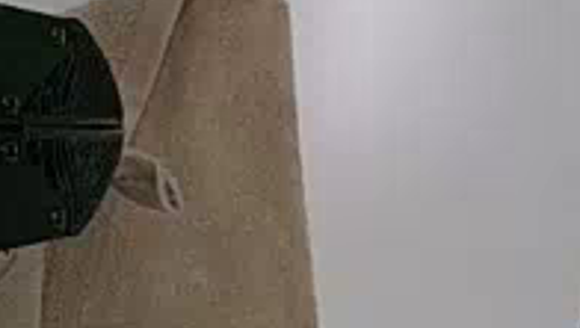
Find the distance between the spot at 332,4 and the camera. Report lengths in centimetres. 37.9 cm.
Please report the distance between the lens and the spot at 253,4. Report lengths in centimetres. 33.3 cm.
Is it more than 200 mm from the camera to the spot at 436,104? Yes.
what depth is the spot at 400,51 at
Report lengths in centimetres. 41.3 cm.
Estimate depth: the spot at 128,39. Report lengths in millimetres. 291 mm.
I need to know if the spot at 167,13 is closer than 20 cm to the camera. No.
